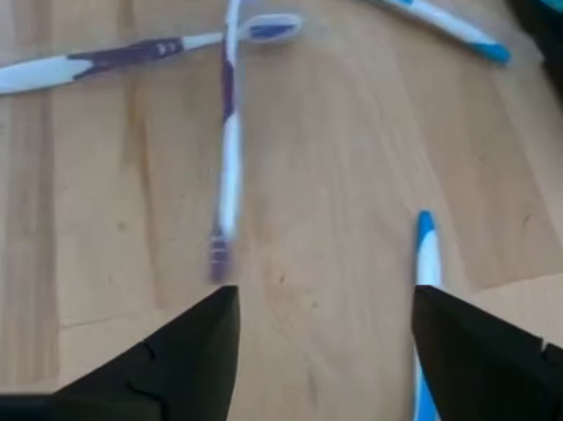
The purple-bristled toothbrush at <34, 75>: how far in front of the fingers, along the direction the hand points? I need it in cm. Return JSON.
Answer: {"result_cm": 16.0}
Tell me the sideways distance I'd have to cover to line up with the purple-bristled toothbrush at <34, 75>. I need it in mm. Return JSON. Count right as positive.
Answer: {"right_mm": -144}
